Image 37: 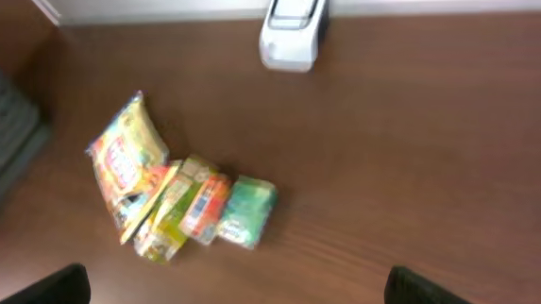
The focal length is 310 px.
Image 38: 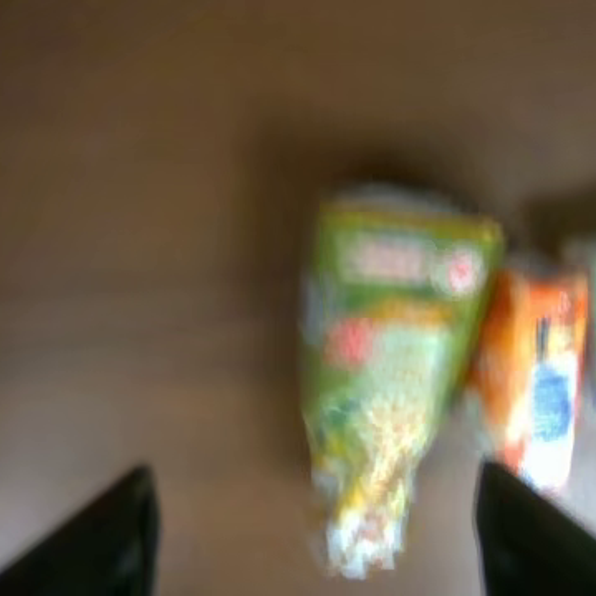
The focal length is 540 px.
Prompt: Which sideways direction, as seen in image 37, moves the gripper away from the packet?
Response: Right

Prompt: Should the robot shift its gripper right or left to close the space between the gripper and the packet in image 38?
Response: Right

